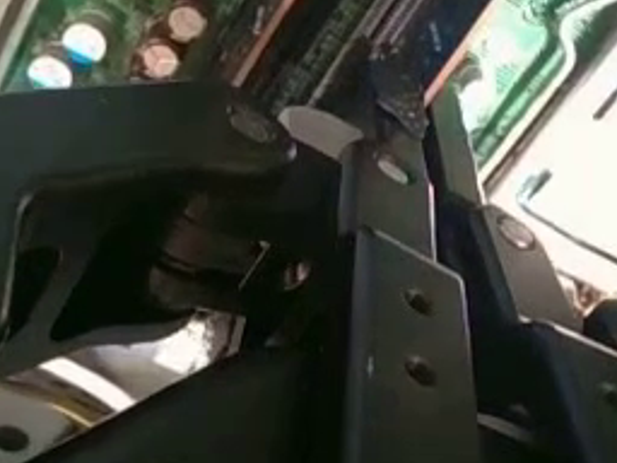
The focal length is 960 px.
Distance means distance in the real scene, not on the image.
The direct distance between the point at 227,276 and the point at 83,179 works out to 2.5 centimetres.
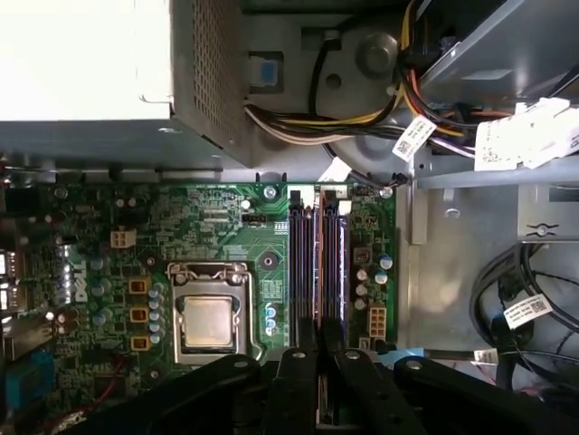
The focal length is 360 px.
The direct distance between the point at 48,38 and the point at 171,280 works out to 16.7 centimetres.
